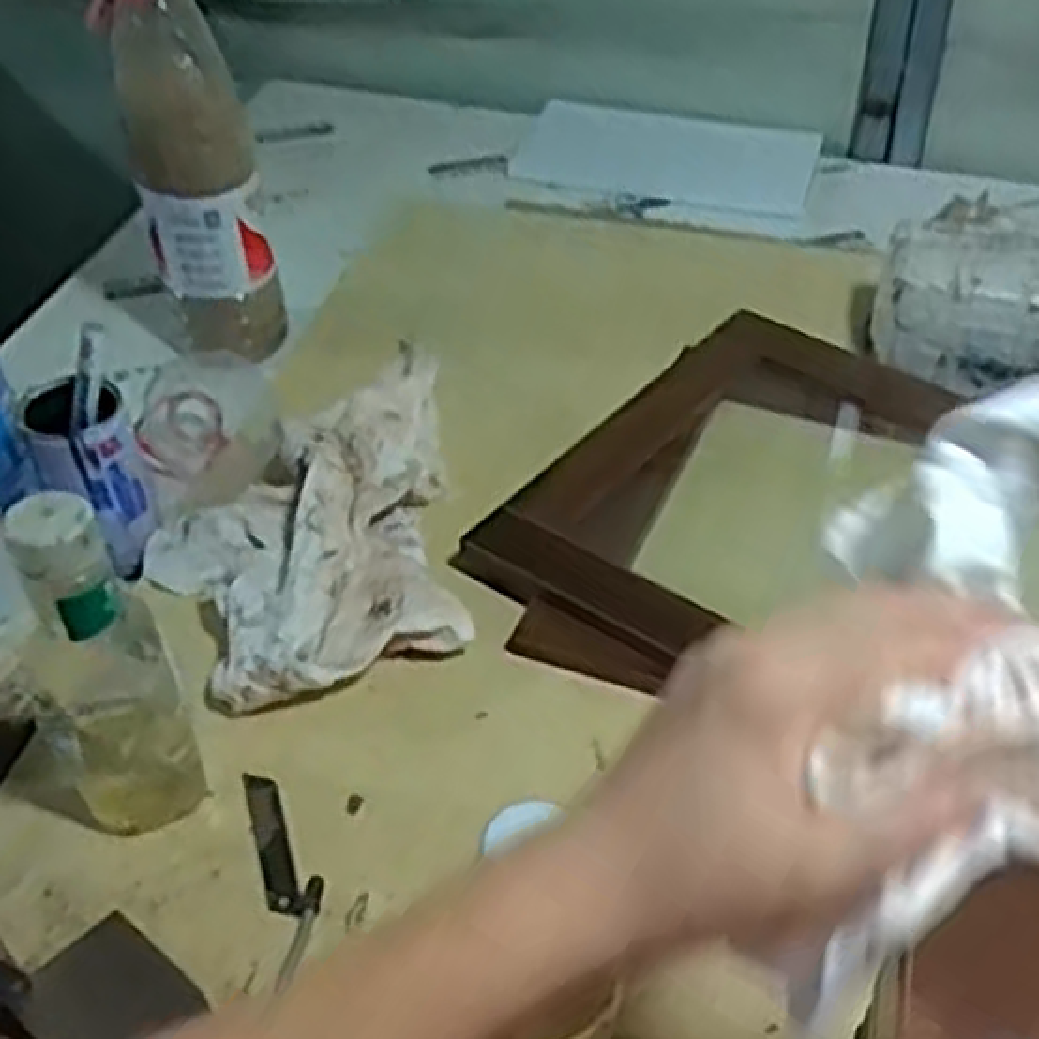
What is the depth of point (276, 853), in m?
0.692
